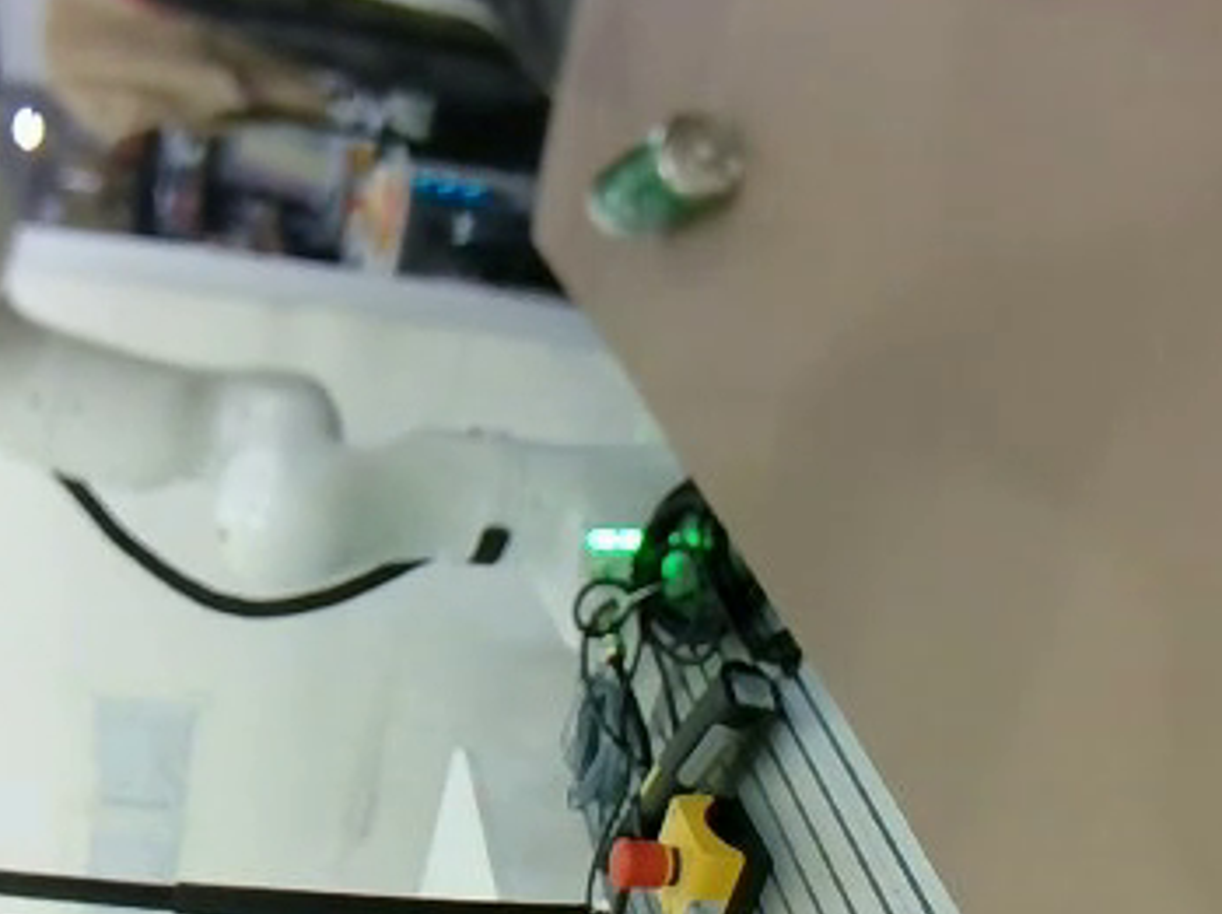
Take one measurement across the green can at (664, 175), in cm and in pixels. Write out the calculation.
Physical size ≈ 5.6 cm
Endpoints: (641, 141), (694, 220)
Size in the image = sqrt((694 - 641)^2 + (220 - 141)^2) = 95 px
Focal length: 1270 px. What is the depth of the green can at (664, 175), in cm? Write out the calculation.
Depth = focal length * physical size / size in the image = 1270 * 5.6 / 95 = 74.9 cm
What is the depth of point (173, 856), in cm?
230.7
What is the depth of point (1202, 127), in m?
0.325
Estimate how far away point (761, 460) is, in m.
0.630
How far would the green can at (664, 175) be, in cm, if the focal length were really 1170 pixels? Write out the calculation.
Depth = focal length * physical size / size in the image = 1170 * 5.6 / 95 = 69.0 cm
